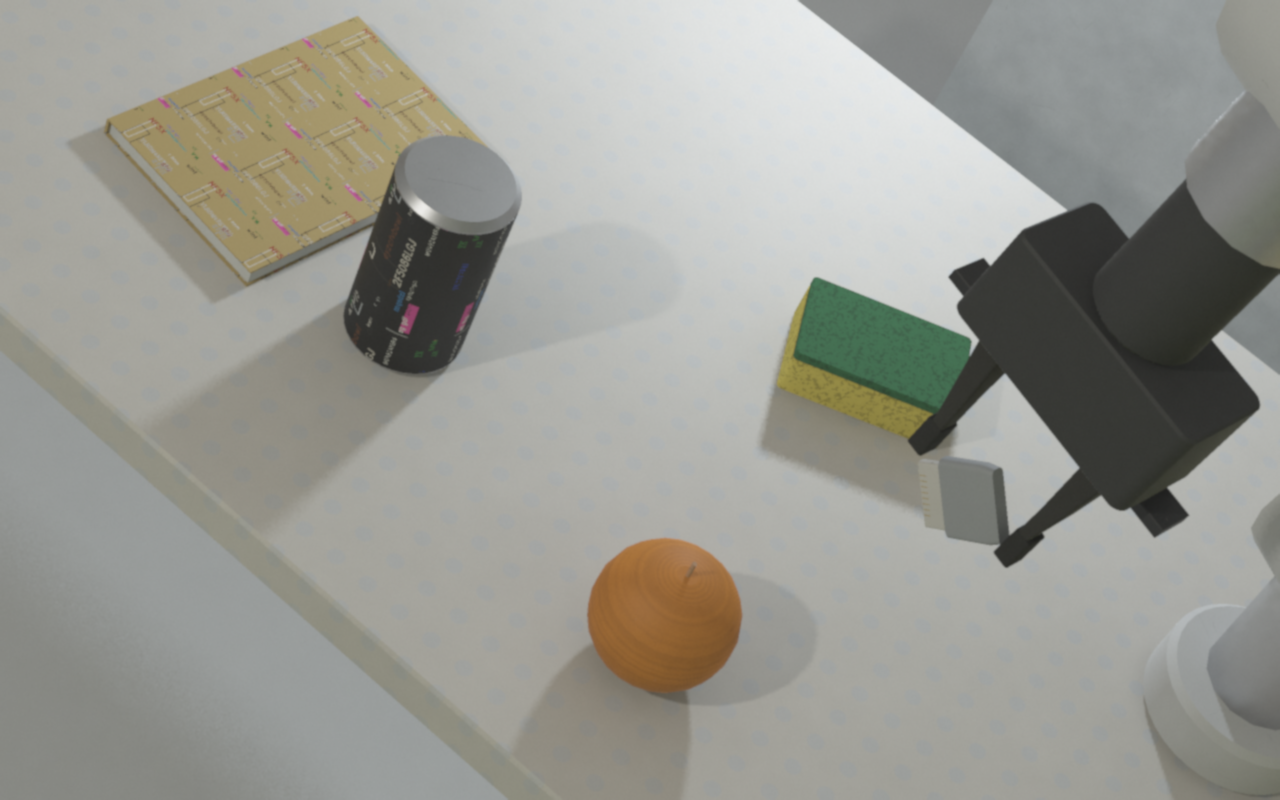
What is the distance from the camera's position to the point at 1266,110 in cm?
86.4

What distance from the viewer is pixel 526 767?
1.22m

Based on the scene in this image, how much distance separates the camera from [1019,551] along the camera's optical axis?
1030 mm

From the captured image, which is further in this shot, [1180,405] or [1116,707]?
[1116,707]

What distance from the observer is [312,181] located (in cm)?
139.5

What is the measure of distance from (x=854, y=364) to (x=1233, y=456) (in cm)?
25.9

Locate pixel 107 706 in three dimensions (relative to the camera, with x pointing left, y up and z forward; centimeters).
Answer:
(43.4, -25.0, 207.9)

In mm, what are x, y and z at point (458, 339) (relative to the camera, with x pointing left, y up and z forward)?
(95, 32, 1338)

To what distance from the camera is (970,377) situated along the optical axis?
101.8cm

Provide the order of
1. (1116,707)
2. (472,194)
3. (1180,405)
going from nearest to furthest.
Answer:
(1180,405), (472,194), (1116,707)

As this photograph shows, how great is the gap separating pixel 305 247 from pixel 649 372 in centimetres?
20.0

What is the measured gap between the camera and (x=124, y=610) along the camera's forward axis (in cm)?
214.0

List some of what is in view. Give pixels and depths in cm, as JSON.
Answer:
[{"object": "book", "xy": [285, 146], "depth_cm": 140.5}, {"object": "can", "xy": [431, 254], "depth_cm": 127.2}]

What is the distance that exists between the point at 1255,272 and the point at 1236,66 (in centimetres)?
7.5

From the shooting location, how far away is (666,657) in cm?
122.4

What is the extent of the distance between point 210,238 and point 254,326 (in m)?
0.06

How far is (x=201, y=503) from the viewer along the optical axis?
4.161 ft

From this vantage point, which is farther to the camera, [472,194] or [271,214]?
[271,214]
